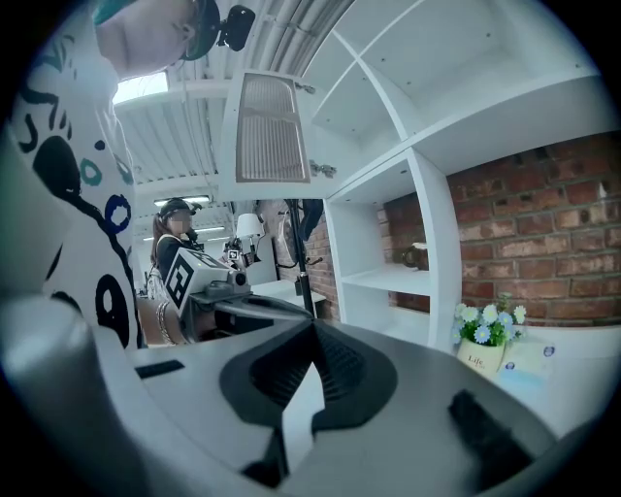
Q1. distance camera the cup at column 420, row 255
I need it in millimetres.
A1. Close to 311 millimetres.

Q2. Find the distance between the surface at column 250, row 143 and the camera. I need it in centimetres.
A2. I'd estimate 36.3 centimetres.

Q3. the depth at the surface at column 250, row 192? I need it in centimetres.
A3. Looks like 35.3 centimetres.

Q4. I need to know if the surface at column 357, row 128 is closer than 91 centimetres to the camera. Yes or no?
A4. yes

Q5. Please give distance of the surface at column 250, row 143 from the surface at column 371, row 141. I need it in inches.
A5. Best guess: 18.6 inches.

